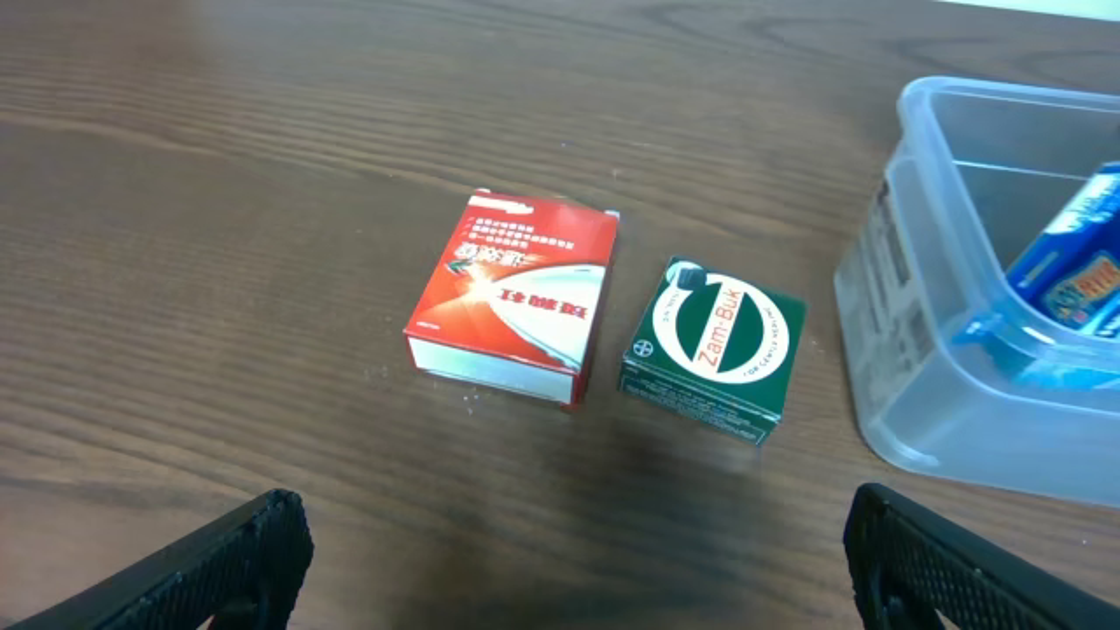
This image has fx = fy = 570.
object width the dark green ointment box located at (713, 343): 2.4 inches
the red box located at (503, 315) breadth: 2.7 inches
